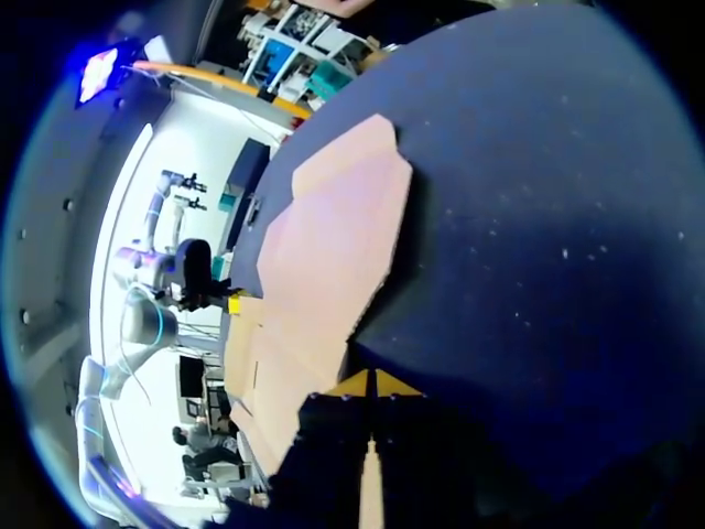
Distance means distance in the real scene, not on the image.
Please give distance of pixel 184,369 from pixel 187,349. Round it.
19 centimeters
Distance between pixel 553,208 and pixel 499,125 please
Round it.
6 centimeters
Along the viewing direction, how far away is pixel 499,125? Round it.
9 centimeters
